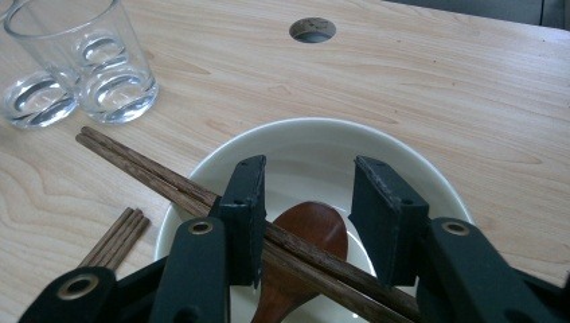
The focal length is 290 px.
Is the separation between the surface at (375, 144) and the camera under 200 mm?
Answer:
yep
Give the 3D distance separating the white bowl at pixel (416, 167) and the surface at (16, 185). Use millimetres. Just the number.
Answer:
275
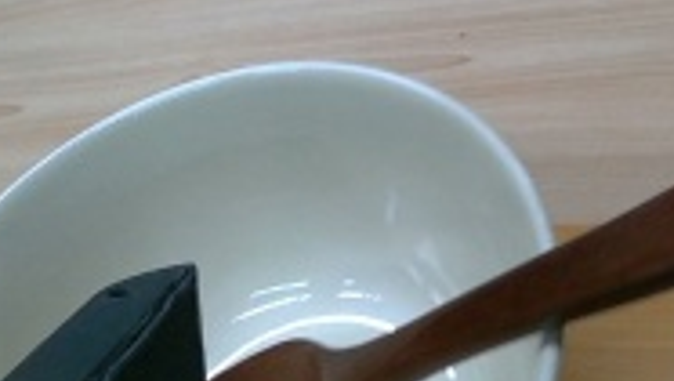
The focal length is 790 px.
Is the separation between the white bowl at pixel (110, 205) and the camera under 87 mm?
Answer:
nope
Give the 3D distance separating the wooden spoon at pixel (603, 273) and the white bowl at pixel (110, 205). Use millimetres. Just the number.
Answer:
121
